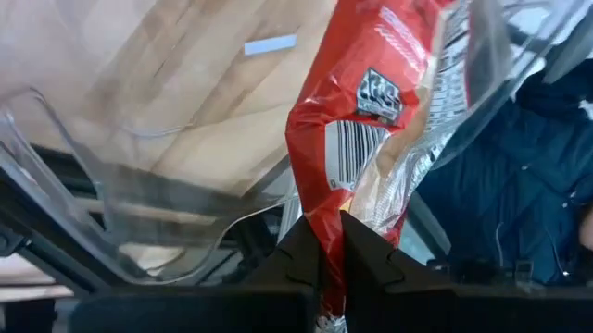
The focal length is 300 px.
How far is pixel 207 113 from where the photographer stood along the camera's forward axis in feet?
0.740

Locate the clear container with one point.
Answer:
[83,176]

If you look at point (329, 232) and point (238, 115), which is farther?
point (238, 115)

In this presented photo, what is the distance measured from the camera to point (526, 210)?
0.674 metres

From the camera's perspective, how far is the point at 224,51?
19.3 cm

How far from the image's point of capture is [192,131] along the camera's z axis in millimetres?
233

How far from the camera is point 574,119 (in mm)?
671

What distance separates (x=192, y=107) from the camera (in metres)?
0.215

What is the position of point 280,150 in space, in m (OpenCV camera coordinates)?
(-0.019, -0.019, 0.304)

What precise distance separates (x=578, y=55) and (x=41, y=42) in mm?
916

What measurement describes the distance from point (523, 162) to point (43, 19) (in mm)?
840

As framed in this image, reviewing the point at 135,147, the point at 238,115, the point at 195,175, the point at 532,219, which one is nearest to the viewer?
the point at 135,147

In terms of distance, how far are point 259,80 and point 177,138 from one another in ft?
0.254

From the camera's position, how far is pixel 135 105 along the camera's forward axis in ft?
0.633

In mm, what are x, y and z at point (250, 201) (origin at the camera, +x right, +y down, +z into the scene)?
(-53, 35, 327)

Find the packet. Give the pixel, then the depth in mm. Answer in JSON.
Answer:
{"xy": [323, 208], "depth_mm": 87}

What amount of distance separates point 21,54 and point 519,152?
0.847 meters

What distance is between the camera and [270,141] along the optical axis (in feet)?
0.940

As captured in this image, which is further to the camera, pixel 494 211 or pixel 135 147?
pixel 494 211
